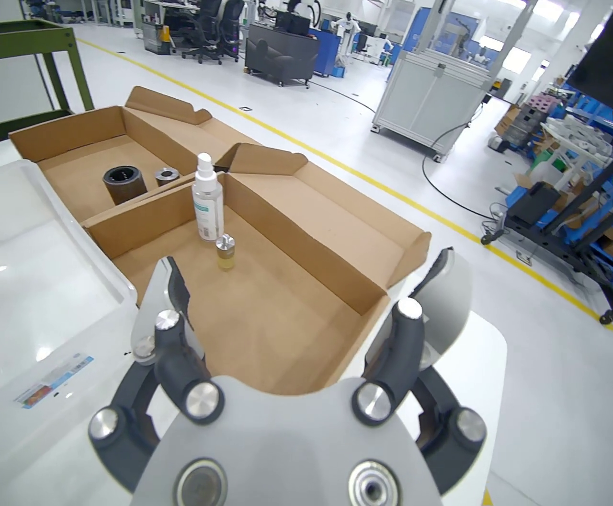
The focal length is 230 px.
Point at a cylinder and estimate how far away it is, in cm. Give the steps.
Location: (124, 181)
Edge pixels: (108, 189), (141, 174)
Span in the image = √((141 − 108)² + (189 − 174)²) = 36 px
Real span ≈ 5.0 cm
Depth = focal length × real span / span in the image = 230 × 5.0 / 36 = 31.9 cm
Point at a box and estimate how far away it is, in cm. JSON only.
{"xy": [281, 322], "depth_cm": 30.5}
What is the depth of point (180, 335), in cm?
8.0
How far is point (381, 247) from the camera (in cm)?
41.2
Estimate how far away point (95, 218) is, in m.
0.278
